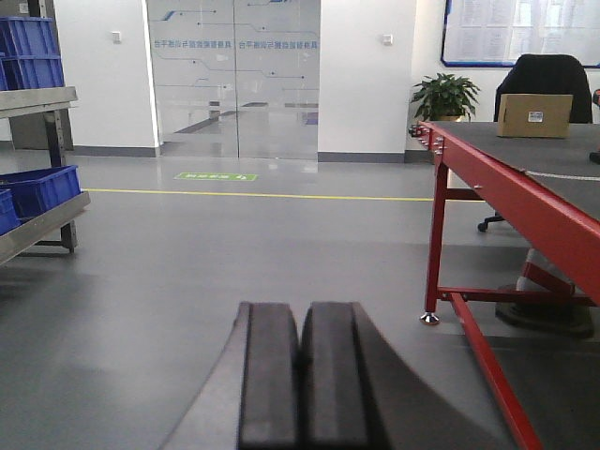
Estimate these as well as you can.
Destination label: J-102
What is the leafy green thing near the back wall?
A potted plant
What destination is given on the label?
The destination is J-102.
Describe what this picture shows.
A gripper points into a large indoor room with a grey floor, a red-framed table holding a cardboard box on the right, blue bins on a rack on the left, and glass panels at the back.
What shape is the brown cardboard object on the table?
It is a rectangular box.
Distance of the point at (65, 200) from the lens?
Looks like 2.22 metres.
